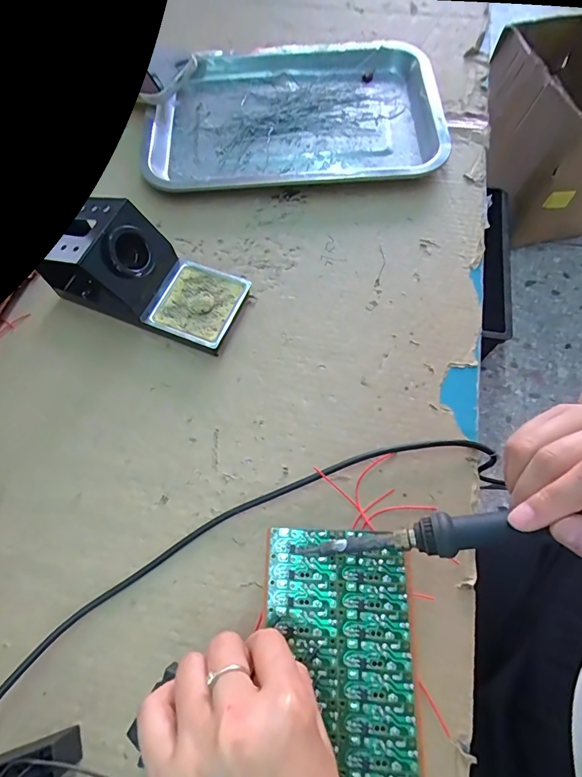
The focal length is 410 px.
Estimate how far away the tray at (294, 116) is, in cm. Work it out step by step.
Opposite edges: (144, 124), (442, 106)
Physical size: about 32.4 cm
Size in pixels = sqrt((442 - 144)^2 + (124 - 106)^2) = 299 px
Distance = focal length * physical size / size in pixels = 410 * 32.4 / 299 = 44.4 cm
